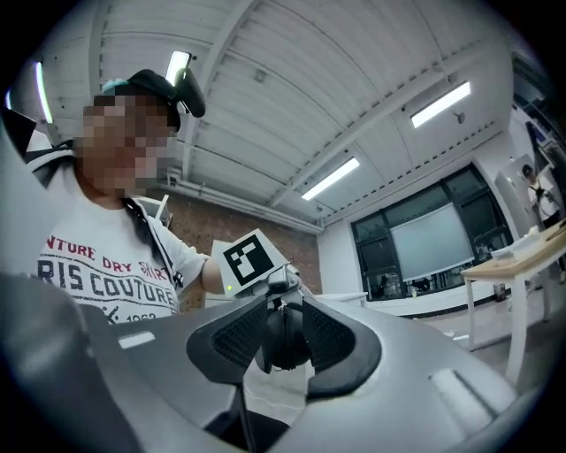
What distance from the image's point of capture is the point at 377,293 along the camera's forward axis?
99.87 inches

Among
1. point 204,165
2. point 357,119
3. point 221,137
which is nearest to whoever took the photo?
point 357,119

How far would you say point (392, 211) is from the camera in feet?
8.736

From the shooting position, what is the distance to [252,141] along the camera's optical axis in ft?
5.869

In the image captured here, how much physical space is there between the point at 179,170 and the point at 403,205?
4.791 metres

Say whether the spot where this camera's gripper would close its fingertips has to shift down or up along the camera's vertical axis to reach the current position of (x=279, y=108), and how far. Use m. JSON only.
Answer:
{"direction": "up", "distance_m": 1.620}

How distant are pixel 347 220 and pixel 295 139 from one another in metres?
2.586

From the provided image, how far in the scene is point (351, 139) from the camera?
154.4 centimetres

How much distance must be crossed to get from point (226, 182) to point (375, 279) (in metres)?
3.934

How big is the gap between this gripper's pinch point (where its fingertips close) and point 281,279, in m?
0.050

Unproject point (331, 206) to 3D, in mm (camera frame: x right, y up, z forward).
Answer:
(1235, 610, 3311)

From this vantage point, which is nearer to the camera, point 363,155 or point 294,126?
point 294,126

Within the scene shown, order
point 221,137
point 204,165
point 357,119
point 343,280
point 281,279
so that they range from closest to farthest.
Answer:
1. point 281,279
2. point 357,119
3. point 221,137
4. point 204,165
5. point 343,280

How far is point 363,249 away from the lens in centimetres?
306.2

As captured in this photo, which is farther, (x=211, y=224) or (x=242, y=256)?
(x=211, y=224)

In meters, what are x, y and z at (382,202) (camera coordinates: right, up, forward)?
(2.345, 0.665, 2.707)

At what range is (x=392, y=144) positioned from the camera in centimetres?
162.9

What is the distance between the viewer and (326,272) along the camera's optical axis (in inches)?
141.88

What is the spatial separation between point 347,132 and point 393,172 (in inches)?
58.77

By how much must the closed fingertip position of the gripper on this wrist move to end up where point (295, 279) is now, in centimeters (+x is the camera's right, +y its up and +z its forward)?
(2.4, -1.4, 6.9)

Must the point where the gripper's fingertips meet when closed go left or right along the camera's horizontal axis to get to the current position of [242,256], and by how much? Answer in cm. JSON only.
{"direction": "left", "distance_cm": 4.5}

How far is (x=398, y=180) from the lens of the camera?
2278 millimetres

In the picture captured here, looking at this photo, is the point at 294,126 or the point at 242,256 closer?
the point at 242,256

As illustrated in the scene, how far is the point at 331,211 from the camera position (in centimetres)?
348.6

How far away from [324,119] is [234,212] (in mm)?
2377

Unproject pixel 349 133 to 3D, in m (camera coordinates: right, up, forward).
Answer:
(0.923, 1.350, 1.505)

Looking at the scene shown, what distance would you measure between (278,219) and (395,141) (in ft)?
9.359
